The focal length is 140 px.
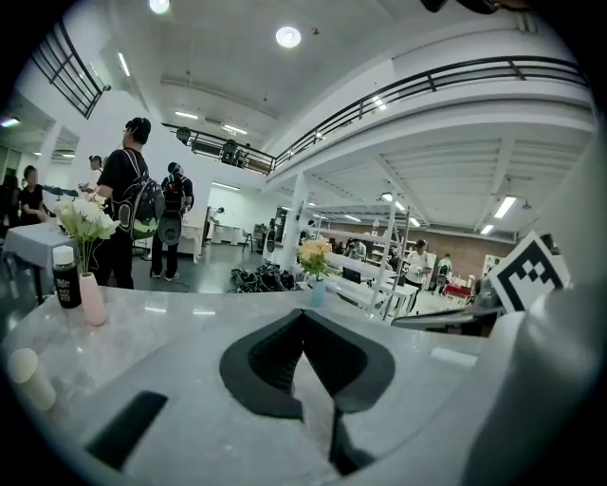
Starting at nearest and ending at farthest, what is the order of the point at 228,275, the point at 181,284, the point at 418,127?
the point at 418,127, the point at 181,284, the point at 228,275

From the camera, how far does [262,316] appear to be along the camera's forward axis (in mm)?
443

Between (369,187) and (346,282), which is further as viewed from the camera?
(369,187)

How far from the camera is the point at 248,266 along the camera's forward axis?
3.246 metres

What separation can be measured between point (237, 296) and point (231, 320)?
15.6 cm

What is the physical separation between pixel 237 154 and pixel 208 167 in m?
2.049

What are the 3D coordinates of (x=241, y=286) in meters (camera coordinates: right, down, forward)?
(-0.929, 0.708, 2.005)

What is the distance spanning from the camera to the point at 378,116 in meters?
1.411

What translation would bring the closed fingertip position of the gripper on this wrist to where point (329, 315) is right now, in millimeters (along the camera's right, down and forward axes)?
(98, 254, 422)

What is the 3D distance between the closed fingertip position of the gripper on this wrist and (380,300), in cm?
195.5

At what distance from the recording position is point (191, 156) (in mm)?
2477

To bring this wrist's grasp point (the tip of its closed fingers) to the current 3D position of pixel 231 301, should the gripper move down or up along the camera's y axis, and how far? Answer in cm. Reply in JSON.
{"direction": "down", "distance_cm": 18.2}

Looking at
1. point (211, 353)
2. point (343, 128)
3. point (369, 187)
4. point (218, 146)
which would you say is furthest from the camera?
point (218, 146)

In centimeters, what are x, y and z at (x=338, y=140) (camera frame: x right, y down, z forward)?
(58.2, -163.9, 208.1)

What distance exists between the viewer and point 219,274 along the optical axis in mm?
2328

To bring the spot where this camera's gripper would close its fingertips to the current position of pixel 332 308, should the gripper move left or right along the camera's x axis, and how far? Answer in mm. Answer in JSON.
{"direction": "right", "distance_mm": 122}

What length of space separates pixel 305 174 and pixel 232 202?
340.1cm

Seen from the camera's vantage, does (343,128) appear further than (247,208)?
No

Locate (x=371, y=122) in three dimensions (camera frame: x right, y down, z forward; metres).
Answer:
(0.926, -1.584, 1.522)

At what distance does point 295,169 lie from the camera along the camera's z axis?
3277 millimetres

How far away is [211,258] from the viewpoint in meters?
3.047

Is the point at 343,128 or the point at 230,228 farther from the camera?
the point at 230,228

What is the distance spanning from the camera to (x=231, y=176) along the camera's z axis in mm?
4280

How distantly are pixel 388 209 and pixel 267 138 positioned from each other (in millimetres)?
7140

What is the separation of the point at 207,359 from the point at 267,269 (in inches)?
104.32

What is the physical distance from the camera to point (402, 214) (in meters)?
1.946

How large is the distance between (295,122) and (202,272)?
210.58 inches
